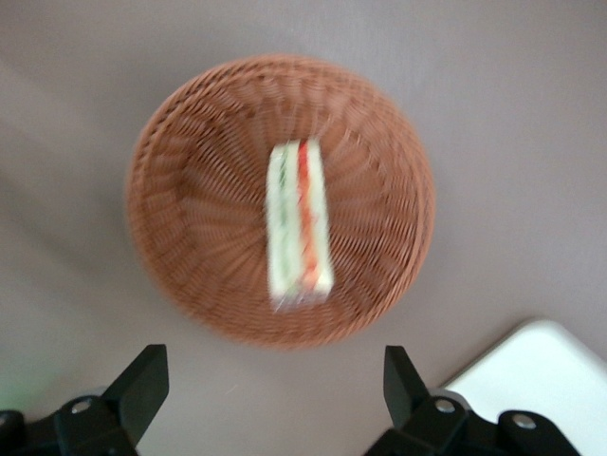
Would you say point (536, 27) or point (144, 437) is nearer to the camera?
point (536, 27)

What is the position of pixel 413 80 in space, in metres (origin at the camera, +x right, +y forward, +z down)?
(0.102, 0.350, -0.146)

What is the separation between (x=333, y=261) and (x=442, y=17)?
257 mm

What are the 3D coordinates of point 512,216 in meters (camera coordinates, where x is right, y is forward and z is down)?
(0.224, 0.397, -0.018)

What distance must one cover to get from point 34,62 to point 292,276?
12.92 inches

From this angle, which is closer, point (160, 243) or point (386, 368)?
point (386, 368)

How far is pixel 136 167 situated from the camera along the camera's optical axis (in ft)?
1.105

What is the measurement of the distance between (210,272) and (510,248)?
0.339 metres

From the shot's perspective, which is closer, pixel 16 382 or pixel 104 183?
pixel 104 183

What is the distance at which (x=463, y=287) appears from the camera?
43.1 cm

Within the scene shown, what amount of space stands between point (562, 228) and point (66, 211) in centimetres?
55.1

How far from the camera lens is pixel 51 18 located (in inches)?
13.43

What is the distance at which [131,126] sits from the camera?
37.5 cm

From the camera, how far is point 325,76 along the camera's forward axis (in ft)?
1.011

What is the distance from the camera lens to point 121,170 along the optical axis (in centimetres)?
39.2

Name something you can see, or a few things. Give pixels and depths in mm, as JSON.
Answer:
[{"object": "basket", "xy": [190, 190], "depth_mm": 388}, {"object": "sandwich", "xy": [299, 229], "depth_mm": 311}, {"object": "tray", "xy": [540, 380], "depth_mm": 477}]

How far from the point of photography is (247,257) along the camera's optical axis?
16.20 inches

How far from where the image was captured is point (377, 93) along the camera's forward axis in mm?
307
